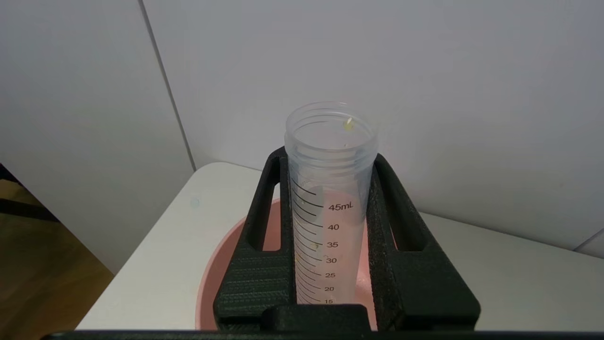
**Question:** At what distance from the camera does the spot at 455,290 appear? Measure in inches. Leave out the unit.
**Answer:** 2.7

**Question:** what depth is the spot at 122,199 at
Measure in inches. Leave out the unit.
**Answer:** 19.6

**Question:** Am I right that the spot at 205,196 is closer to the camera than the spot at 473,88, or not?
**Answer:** No.

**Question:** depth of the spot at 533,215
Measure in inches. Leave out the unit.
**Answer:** 10.8

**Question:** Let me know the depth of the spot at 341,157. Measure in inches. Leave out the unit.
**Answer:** 4.0

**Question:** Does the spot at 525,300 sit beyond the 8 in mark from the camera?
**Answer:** Yes.

